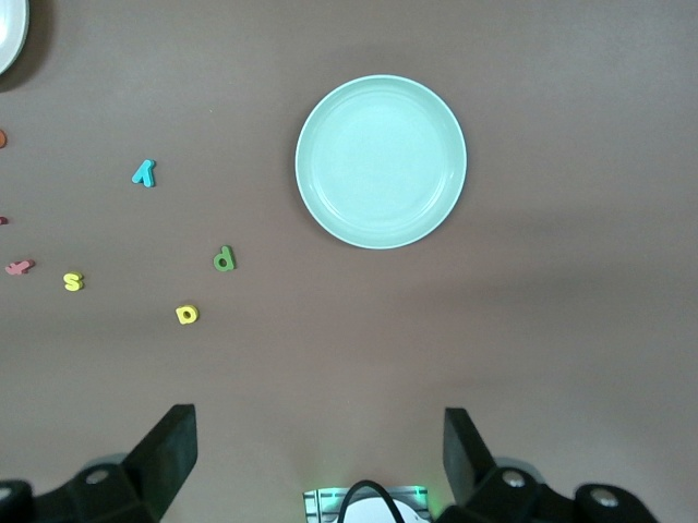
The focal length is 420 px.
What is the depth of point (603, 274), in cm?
55.8
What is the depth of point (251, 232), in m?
0.543
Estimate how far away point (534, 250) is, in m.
0.548
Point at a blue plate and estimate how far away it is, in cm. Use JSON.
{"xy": [382, 158], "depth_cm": 50.9}
